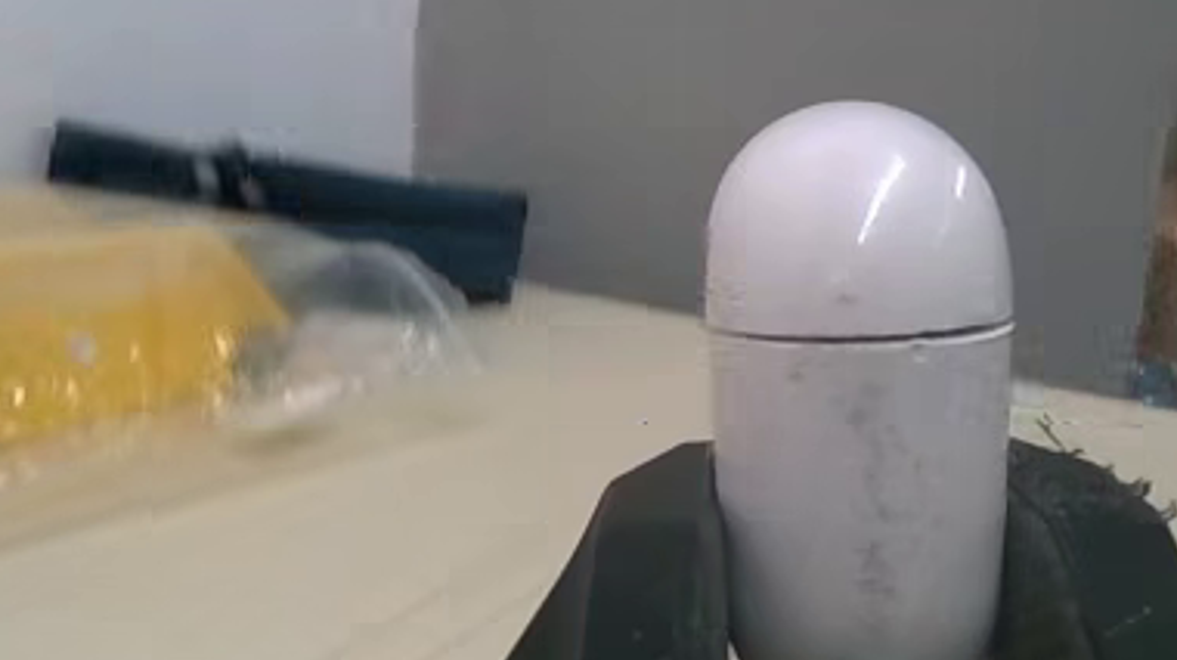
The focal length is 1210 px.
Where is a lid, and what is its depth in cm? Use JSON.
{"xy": [853, 227], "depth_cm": 7.6}
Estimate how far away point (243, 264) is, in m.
0.523
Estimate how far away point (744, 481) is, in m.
0.081
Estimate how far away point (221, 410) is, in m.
0.455
